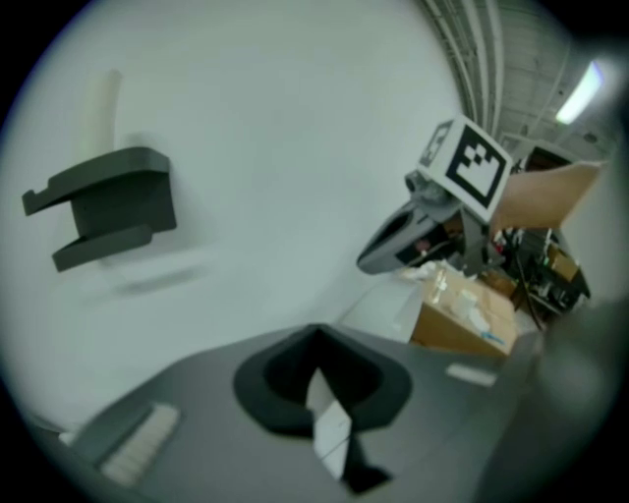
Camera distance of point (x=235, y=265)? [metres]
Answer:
0.24 m
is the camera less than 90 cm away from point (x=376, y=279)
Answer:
yes
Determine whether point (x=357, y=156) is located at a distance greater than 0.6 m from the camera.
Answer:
no
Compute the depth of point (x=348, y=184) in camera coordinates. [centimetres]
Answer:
33 cm
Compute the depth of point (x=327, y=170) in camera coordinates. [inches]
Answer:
11 in
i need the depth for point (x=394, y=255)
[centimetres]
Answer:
14 cm
